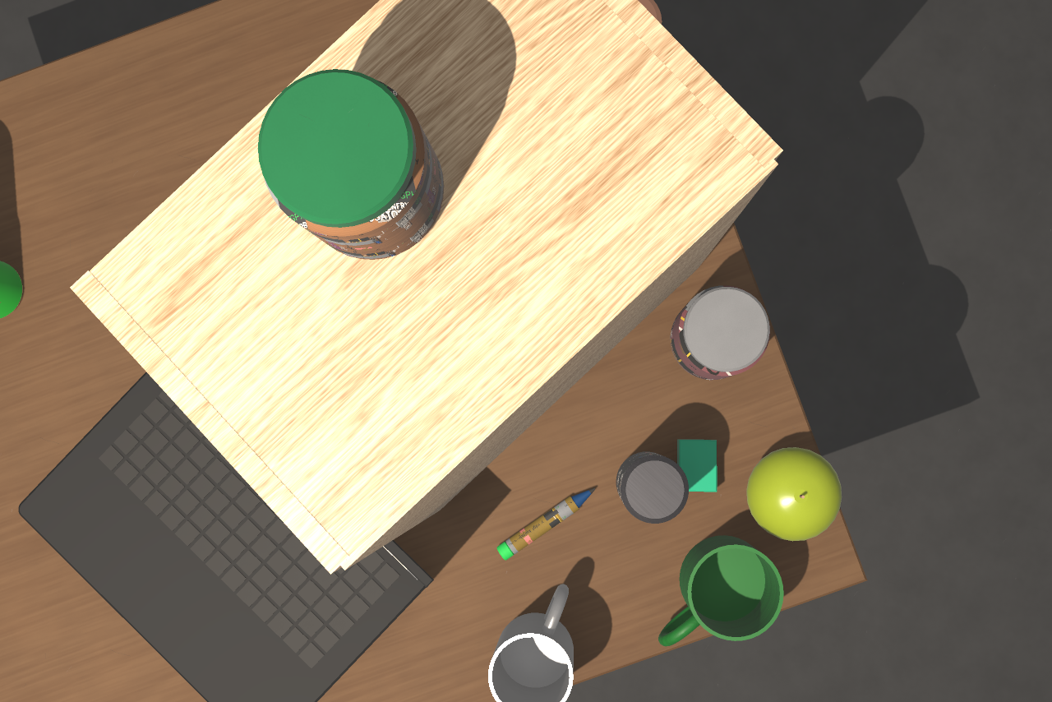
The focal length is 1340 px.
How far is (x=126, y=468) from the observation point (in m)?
1.173

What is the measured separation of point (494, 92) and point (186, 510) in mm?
607

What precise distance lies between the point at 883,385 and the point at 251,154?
136.1 centimetres

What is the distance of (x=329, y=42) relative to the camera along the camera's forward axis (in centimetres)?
119.9

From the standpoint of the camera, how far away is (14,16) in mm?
1974

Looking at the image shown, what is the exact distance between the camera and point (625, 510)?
1.167 m

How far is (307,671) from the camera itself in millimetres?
1158

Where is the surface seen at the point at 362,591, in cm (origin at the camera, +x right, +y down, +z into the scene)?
(-14.2, 20.9, 115.9)

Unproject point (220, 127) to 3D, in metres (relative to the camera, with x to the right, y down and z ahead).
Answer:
(-0.274, -0.200, 1.199)

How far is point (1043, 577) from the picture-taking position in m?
1.872

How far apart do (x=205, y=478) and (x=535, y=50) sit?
60.8 centimetres

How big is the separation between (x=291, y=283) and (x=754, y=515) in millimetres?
549

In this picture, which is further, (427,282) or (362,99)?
(427,282)

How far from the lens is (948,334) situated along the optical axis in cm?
189.5

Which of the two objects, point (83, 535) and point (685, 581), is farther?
point (83, 535)

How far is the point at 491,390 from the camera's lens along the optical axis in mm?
698

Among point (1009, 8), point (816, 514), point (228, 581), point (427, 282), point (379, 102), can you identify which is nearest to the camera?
point (379, 102)
